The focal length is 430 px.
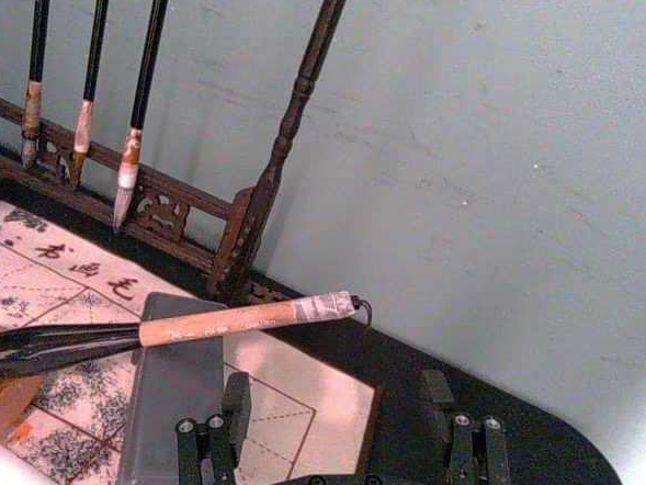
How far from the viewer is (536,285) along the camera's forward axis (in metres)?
0.40

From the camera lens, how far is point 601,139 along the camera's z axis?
34.1 cm

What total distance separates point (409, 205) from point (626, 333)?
8.90 inches

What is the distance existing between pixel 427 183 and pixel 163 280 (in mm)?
250

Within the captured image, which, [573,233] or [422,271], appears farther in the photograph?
[422,271]

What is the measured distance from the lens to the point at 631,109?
32.9cm

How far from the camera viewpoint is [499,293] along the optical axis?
0.41 metres

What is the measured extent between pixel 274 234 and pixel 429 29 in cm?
23.4

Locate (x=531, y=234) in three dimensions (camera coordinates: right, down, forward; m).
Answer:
(0.183, -0.007, 0.380)

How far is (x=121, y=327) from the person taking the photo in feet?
0.73

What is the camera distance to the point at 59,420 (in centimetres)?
24.1

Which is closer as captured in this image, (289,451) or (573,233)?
(289,451)

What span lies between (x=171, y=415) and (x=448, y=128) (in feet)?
0.99

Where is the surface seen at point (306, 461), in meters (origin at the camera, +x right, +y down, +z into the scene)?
(-0.011, 0.142, 0.276)

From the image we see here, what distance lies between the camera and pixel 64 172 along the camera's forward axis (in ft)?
1.11

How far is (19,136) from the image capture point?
0.48 m

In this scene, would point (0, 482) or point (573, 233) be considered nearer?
point (0, 482)
